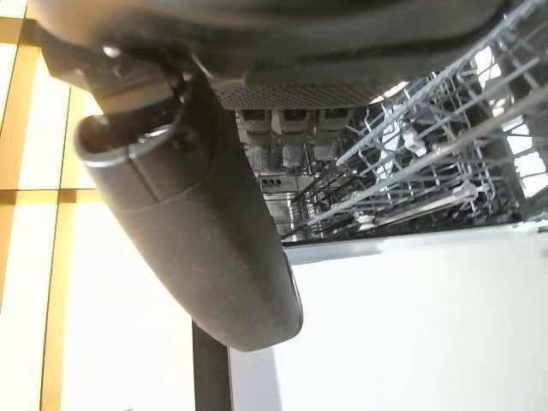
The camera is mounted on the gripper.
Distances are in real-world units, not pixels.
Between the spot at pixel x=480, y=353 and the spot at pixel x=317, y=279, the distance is 267 mm.
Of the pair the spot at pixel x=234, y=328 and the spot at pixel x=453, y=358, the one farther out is the spot at pixel x=453, y=358.
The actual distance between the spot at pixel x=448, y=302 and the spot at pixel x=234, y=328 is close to 384 mm.
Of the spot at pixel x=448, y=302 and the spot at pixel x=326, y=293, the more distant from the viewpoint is the spot at pixel x=448, y=302.
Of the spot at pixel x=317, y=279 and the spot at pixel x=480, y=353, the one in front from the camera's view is the spot at pixel x=317, y=279.
